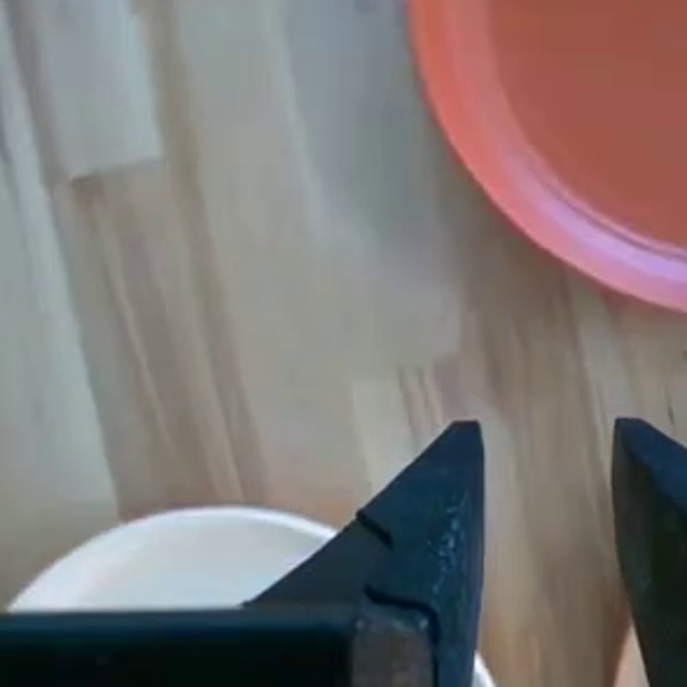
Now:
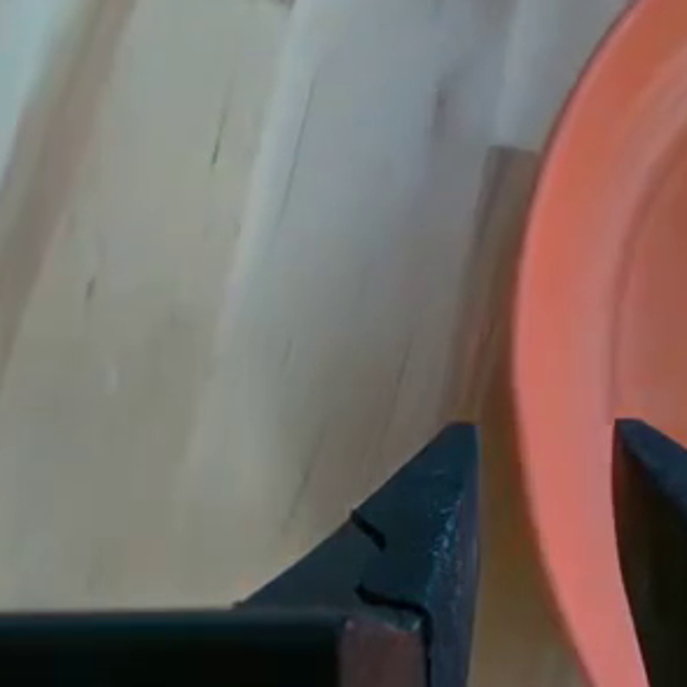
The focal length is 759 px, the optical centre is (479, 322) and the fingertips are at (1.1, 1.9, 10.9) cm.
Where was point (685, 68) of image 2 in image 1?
out of view
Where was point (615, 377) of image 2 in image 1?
[523, 127]
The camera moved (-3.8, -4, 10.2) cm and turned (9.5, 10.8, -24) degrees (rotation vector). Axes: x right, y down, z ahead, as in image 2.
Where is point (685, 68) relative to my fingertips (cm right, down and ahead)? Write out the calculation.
Match in image 1: out of view, so can't triangulate
Estimated depth: about 14.0 cm
Right of the camera = (x - centre x) * depth / focal length = (685 - 479) * 14.0 / 759 = 3.8 cm
Down from the camera = (y - centre y) * depth / focal length = (68 - 322) * 14.0 / 759 = -4.7 cm
From the fingertips = (right, down, depth) - fingertips = (3.8, -4.7, 14.0) - (1.1, 1.9, 10.9) = (2.7, -6.6, 3.1) cm
Between the fingers? no
